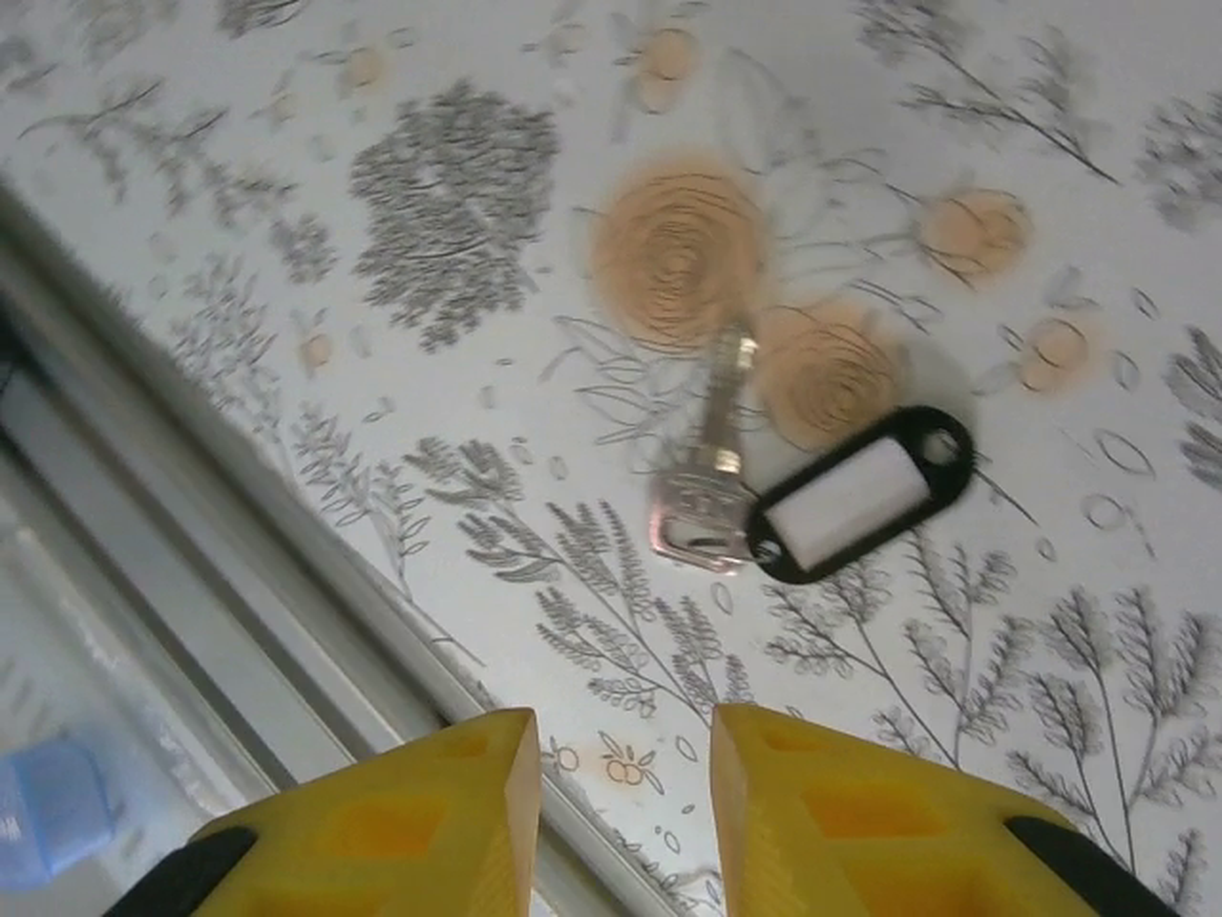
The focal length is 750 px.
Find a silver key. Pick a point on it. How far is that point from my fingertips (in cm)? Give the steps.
Where the fingertips would meet: at (626, 742), depth ≈ 9.3 cm
Silver key: at (703, 478), depth ≈ 16.2 cm
Forward = object depth − fingertip depth = 16.2 − 9.3 = 6.9 cm
Right of the fingertips ≈ 1.8 cm
Down from the fingertips ≈ -3.1 cm
Straight-line distance = √(forward² + right² + down²) = √(6.9² + 1.8² + (-3.1)²) = 7.8 cm
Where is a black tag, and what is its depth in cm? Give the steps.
Position in the image: (860, 493)
Edges: (753, 554), (966, 434)
Size in pixels = √((966 − 753)² + (554 − 434)²) = 244 px
True size ≈ 4.8 cm
Depth = focal length × true size ÷ size in pixels = 750 × 4.8 ÷ 244 = 14.8 cm
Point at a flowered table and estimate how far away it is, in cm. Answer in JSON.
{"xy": [459, 191], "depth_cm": 17.9}
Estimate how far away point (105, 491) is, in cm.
23.4
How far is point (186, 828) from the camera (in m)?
0.231
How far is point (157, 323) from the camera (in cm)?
21.9
